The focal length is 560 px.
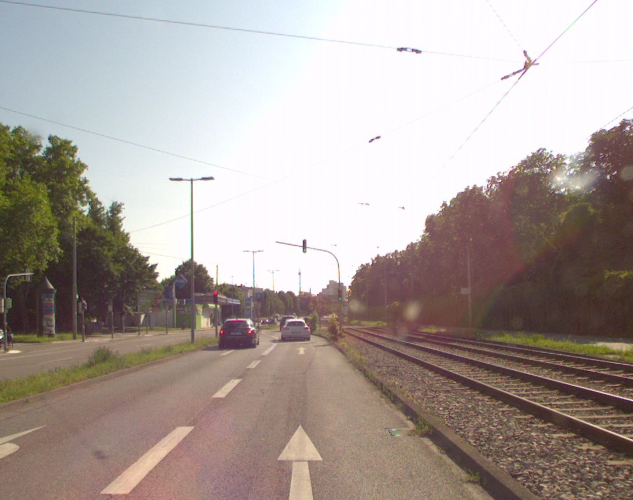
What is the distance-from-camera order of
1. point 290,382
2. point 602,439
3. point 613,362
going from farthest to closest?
point 613,362 → point 290,382 → point 602,439

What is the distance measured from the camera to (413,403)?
919 centimetres

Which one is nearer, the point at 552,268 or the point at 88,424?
the point at 88,424

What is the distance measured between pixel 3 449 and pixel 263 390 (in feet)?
20.0

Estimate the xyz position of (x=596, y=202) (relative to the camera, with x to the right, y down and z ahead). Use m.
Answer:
(17.58, -2.84, 36.68)

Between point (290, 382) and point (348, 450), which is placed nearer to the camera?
point (348, 450)

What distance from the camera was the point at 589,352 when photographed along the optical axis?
18340 mm

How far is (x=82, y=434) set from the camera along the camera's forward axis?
735 centimetres

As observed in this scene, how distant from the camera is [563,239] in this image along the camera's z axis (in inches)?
1266

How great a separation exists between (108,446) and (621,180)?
142 ft

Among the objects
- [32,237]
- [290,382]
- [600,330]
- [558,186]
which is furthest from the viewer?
[32,237]

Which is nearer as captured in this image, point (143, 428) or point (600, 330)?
point (143, 428)

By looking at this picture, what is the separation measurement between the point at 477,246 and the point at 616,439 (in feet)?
130

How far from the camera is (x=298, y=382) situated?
13.4 meters

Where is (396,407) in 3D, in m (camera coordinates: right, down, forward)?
(1.33, 2.65, 9.30)

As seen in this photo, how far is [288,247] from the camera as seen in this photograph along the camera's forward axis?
3703 centimetres

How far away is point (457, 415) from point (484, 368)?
7738 millimetres

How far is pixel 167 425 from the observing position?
7.99 m

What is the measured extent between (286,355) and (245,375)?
8.16 metres

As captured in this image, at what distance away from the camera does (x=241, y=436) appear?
288 inches

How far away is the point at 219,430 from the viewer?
24.9ft

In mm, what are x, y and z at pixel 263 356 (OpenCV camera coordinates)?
(-2239, 4394, 22773)

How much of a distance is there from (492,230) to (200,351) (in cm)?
2687
